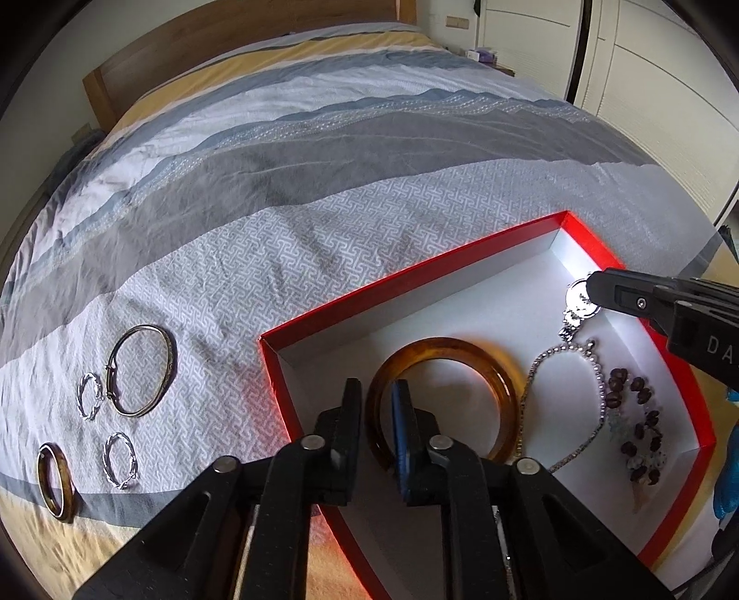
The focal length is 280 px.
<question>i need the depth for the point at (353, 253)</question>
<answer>17.7 centimeters.</answer>
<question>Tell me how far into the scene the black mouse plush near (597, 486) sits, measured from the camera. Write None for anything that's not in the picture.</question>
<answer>None</answer>
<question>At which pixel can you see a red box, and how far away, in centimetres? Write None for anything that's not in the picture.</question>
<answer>(407, 281), 13.2 centimeters</answer>
